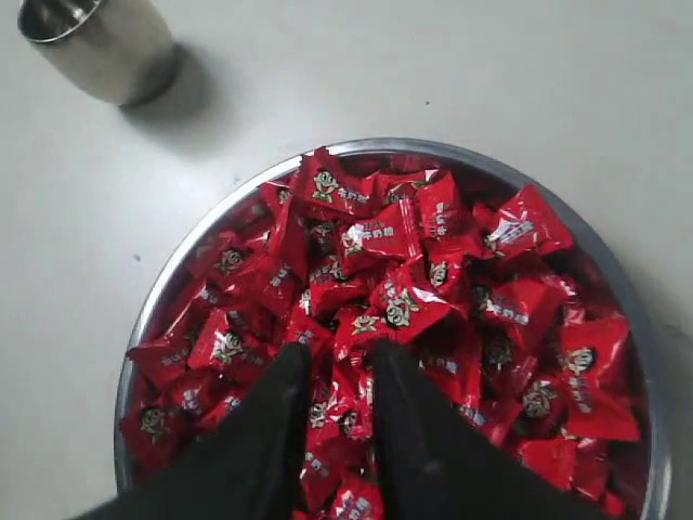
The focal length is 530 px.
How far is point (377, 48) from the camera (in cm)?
32.6
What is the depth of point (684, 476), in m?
0.203
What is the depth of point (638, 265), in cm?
23.5
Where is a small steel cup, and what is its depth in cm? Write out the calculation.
Pixel: (112, 46)
Edges: (40, 52), (175, 52)
Span in the image = 175 − 40 = 135 px
Actual span ≈ 8.1 cm
Distance from the camera = focal length × actual span / span in the image = 530 × 8.1 / 135 = 31.8 cm
